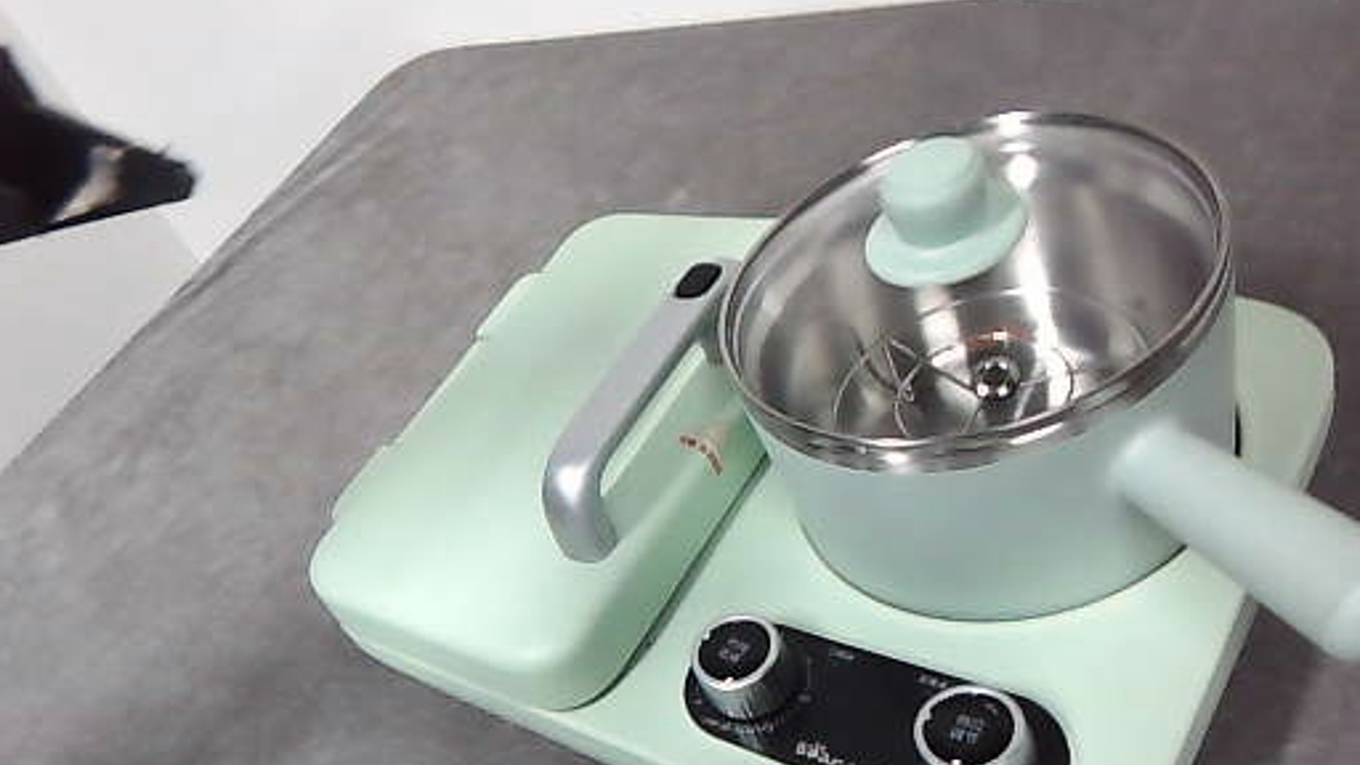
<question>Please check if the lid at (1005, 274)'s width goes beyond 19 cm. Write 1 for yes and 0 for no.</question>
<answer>0</answer>
